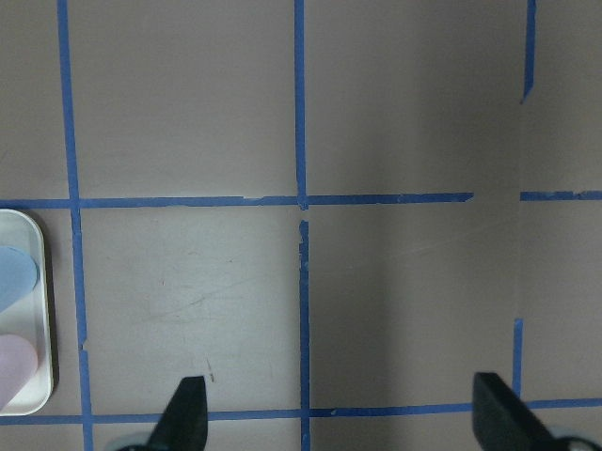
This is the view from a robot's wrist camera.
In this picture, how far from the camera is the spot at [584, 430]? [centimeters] Roughly 50.6 centimeters from the viewpoint.
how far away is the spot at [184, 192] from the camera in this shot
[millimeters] The camera is 462 millimeters from the spot at [184, 192].
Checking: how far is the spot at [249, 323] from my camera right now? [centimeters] Estimated at 47.9 centimeters.
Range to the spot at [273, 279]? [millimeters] Roughly 475 millimeters from the viewpoint.
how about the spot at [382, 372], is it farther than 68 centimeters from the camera nope
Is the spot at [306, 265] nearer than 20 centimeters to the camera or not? nope
